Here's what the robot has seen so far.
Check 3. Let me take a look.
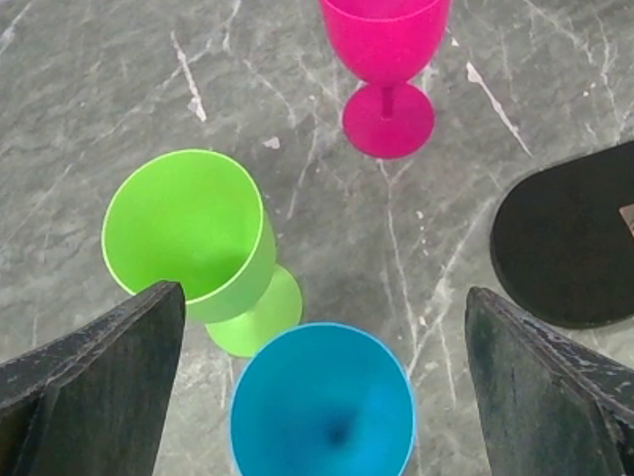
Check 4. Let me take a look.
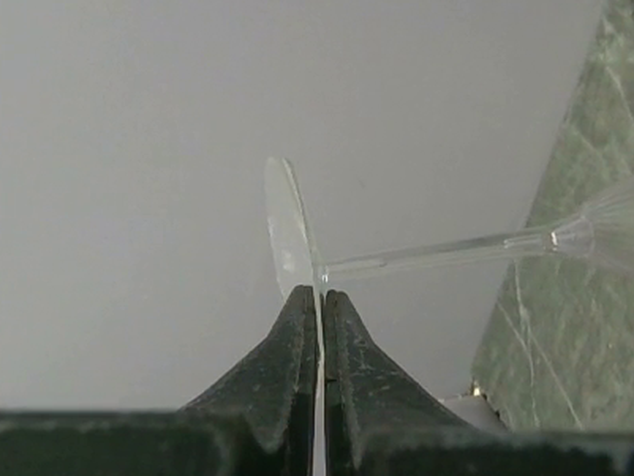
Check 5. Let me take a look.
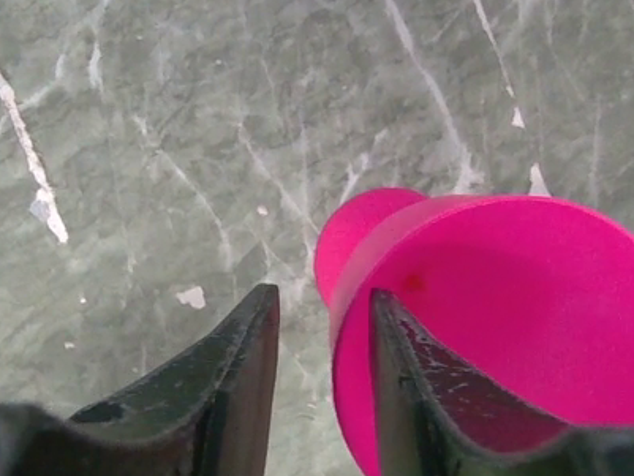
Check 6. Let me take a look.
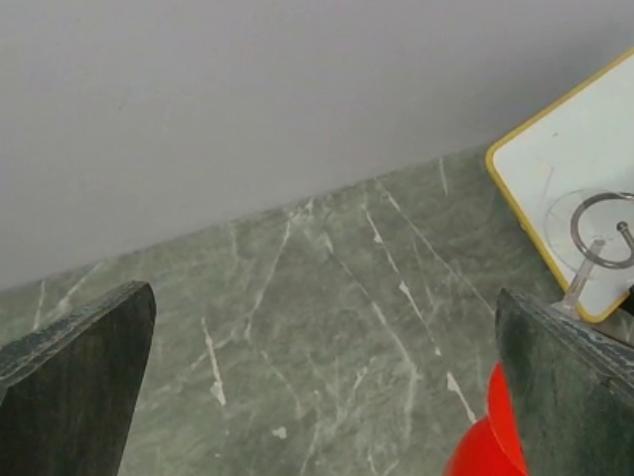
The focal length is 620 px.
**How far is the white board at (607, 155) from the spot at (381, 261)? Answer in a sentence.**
My estimate is 27.4 centimeters.

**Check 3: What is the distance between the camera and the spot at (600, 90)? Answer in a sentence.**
It's 49.6 centimeters away.

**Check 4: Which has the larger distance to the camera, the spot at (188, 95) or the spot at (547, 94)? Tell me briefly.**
the spot at (547, 94)

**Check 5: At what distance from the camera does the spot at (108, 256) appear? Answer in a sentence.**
Its depth is about 29.5 centimeters.

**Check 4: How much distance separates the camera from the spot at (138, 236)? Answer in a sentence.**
That's 52.0 centimeters.

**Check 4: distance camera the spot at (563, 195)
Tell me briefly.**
Somewhere near 61.9 centimeters.

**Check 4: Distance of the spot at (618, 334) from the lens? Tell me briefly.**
Somewhere near 56.5 centimeters.

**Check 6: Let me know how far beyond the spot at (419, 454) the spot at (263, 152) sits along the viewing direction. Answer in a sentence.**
The spot at (263, 152) sits 10.6 centimeters further back.

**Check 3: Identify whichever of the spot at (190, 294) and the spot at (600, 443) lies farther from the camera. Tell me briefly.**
The spot at (190, 294), by depth.

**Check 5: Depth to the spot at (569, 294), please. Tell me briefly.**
Looks like 15.7 centimeters.

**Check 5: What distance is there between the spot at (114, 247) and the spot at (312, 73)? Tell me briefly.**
About 12.5 centimeters.

